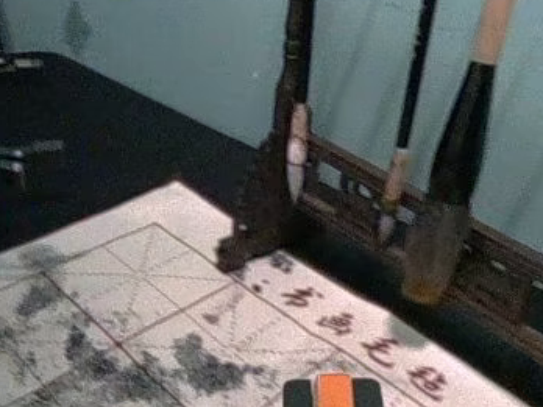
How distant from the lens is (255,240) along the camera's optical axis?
1.510 feet

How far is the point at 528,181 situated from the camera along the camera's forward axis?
0.435m

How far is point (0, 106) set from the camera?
0.690 m

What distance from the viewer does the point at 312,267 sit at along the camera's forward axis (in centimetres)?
46.3

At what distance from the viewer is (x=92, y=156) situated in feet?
1.971

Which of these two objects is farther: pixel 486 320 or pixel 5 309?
pixel 5 309

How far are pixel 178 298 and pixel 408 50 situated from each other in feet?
0.837

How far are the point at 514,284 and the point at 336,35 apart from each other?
27.9 centimetres

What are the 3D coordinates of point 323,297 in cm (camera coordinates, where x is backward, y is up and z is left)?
(-43.4, -6.6, -3.7)

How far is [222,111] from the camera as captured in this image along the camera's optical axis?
0.653 meters

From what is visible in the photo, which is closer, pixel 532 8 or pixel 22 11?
pixel 532 8

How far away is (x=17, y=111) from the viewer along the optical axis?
0.685 meters

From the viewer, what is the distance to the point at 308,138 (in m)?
0.411

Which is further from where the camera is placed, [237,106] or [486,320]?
[237,106]

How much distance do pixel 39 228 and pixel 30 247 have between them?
1.03 inches

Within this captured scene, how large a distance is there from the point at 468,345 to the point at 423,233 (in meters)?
0.117

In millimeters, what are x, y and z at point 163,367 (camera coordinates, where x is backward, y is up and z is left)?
(-375, -99, 65)

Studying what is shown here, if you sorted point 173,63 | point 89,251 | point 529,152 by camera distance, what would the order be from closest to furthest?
1. point 529,152
2. point 89,251
3. point 173,63

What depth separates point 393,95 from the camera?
0.496 metres

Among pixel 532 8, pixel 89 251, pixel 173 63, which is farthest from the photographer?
pixel 173 63

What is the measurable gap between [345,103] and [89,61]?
0.424 metres

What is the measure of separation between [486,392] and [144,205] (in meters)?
0.312

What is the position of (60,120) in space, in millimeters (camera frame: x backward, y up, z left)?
(-667, 89, 226)
